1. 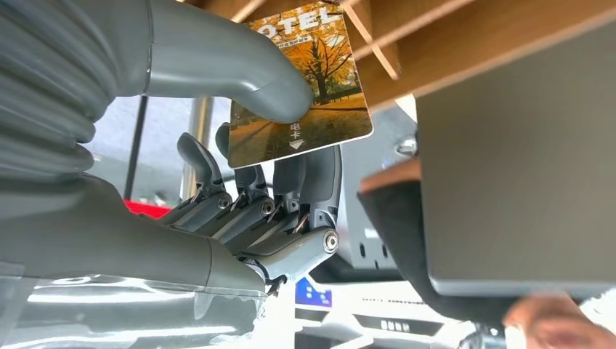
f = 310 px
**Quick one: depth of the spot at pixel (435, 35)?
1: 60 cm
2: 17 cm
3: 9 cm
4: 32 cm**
2

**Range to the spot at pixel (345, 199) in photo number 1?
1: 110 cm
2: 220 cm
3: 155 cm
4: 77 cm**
1

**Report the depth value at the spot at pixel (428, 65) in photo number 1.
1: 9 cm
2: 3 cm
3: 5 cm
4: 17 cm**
4

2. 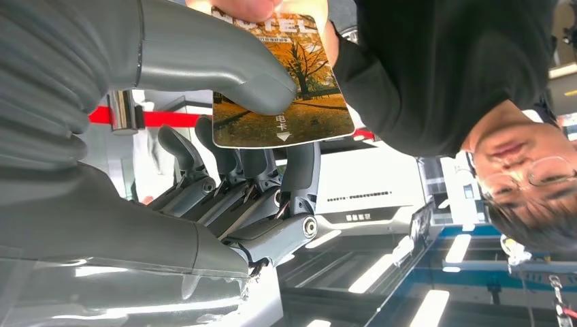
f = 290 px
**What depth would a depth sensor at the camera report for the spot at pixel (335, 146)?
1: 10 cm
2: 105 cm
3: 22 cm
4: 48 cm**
2

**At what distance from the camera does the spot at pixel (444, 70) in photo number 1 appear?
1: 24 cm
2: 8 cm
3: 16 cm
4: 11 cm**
3

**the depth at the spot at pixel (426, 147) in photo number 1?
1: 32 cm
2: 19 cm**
2

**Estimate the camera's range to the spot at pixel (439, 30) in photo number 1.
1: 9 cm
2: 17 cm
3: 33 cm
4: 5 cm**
2

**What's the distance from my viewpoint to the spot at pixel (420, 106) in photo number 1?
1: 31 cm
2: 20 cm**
2

